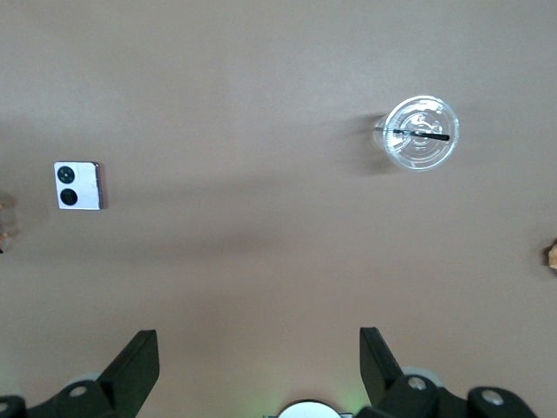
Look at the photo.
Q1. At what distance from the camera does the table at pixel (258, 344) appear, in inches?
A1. 26.8in

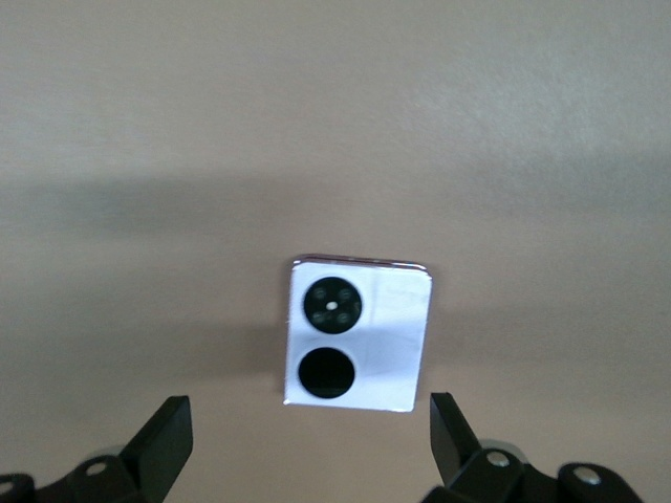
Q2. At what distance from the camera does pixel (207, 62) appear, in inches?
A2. 7.8in

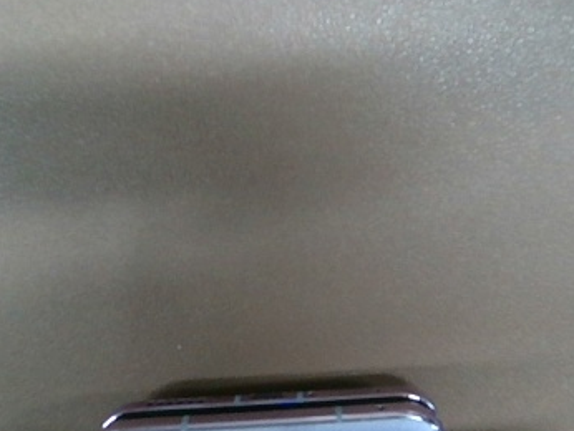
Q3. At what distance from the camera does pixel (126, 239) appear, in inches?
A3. 5.5in

